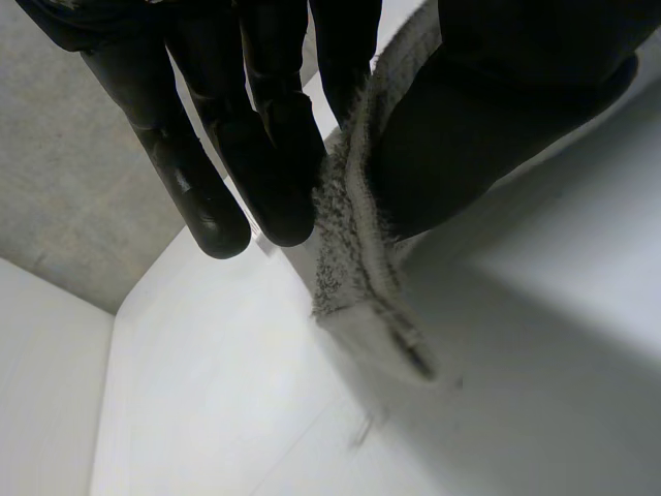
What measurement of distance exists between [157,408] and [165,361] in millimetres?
62

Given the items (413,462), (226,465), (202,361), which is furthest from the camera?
(202,361)

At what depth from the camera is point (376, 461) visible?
0.192 metres

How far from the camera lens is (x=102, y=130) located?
1.973 feet

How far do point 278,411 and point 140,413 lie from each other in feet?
0.721

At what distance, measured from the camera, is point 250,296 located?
38.9 cm

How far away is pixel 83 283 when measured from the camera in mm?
663

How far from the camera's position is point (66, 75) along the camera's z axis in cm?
56.2

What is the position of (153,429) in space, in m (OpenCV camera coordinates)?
(-0.162, 0.162, 0.366)

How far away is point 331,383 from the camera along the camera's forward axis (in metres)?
0.240

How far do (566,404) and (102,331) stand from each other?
2.100 feet

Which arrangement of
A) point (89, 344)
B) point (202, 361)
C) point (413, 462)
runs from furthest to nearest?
1. point (89, 344)
2. point (202, 361)
3. point (413, 462)

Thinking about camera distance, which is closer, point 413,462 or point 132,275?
point 413,462

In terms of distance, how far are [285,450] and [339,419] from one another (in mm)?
41

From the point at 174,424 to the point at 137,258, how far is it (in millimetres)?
412

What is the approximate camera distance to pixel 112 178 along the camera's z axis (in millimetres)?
628

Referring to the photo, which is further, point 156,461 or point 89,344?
point 89,344

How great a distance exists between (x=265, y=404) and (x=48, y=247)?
543 millimetres

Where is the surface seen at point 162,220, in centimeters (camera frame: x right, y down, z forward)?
(-28.3, -5.2, 67.9)

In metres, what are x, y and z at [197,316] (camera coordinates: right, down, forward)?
(-0.148, 0.072, 0.449)

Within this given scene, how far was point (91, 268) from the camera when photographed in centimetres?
66.0

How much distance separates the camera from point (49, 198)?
605 mm

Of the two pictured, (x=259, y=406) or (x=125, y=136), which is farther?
(x=125, y=136)
